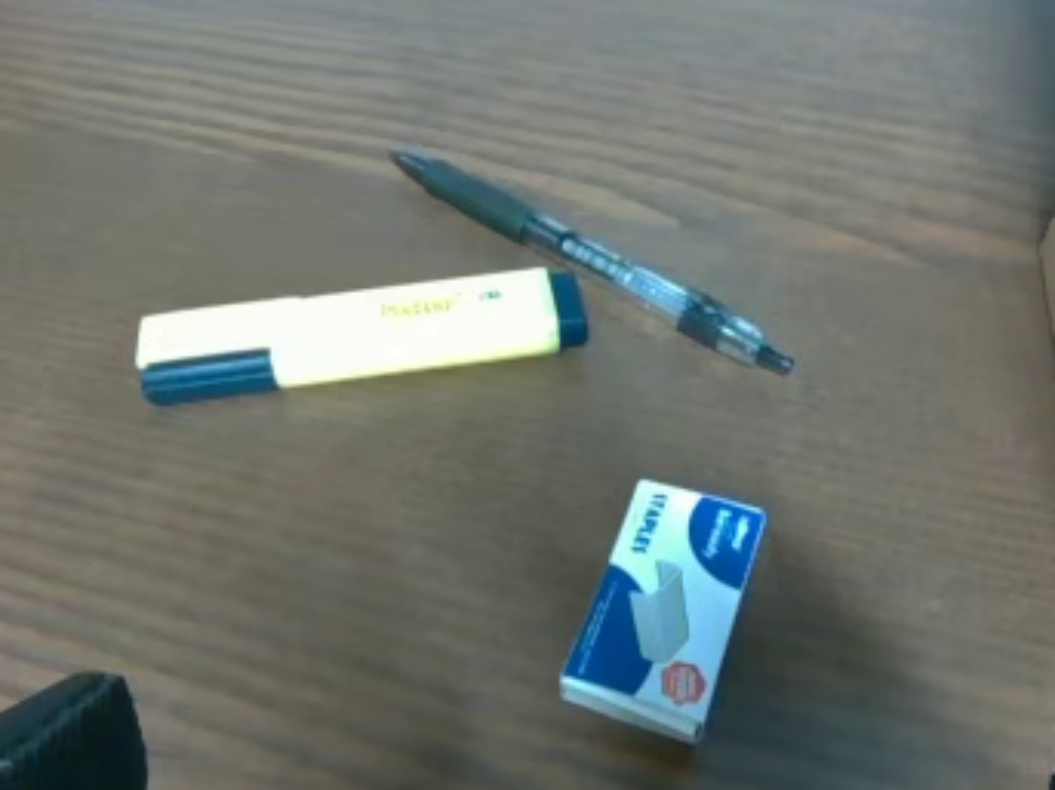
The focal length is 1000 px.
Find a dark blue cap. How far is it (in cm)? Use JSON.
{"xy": [219, 376], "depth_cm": 25.6}
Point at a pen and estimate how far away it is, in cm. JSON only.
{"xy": [712, 327], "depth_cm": 27.7}
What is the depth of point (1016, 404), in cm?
27.0
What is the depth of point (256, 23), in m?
0.375
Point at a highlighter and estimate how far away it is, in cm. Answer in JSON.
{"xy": [287, 342], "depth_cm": 25.9}
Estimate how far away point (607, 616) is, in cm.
21.2
